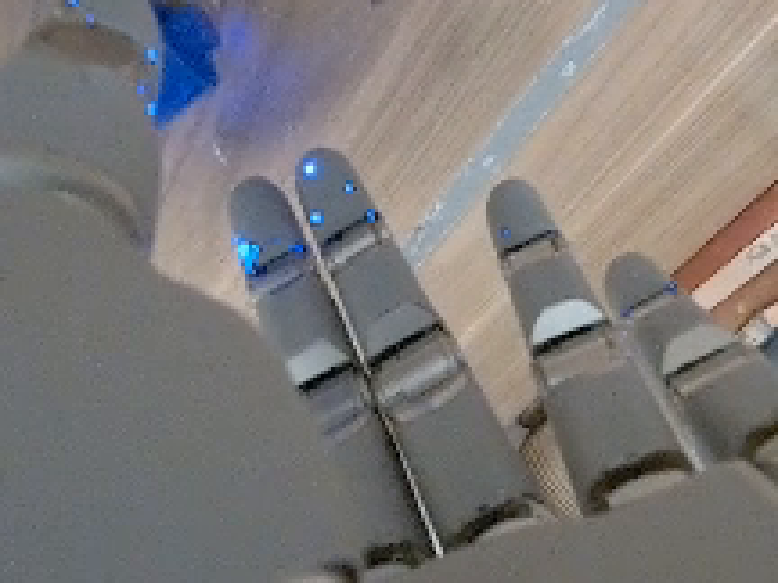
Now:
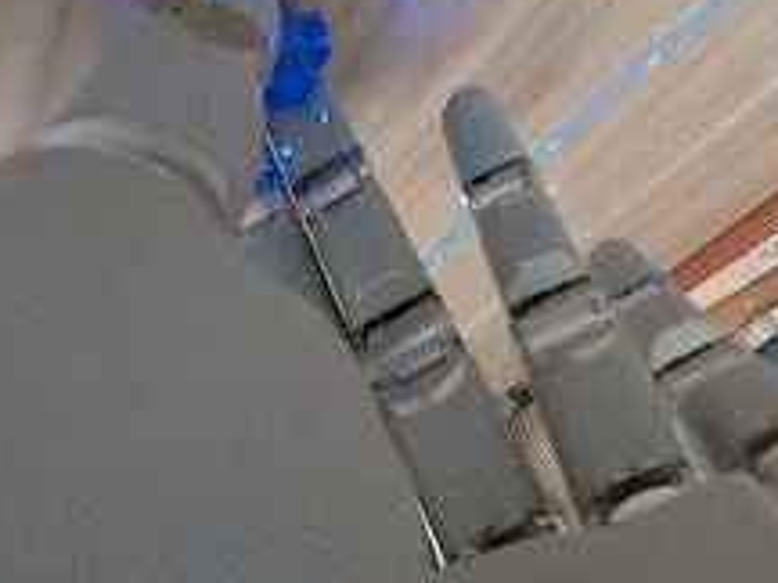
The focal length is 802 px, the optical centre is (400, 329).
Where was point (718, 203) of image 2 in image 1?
[693, 210]
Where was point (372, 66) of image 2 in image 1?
[273, 95]
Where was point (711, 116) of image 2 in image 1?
[652, 122]
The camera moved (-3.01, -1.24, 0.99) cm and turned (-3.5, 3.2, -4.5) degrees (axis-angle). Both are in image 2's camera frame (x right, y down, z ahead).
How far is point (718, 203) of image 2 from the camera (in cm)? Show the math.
Match in image 1: (693, 210)
Lens distortion: small, but non-square pixels can throw off triangulation
Estimated depth ≈ 41.7 cm
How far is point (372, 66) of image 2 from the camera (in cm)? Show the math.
Match in image 1: (273, 95)
Lens distortion: small, but non-square pixels can throw off triangulation
Estimated depth ≈ 17.5 cm
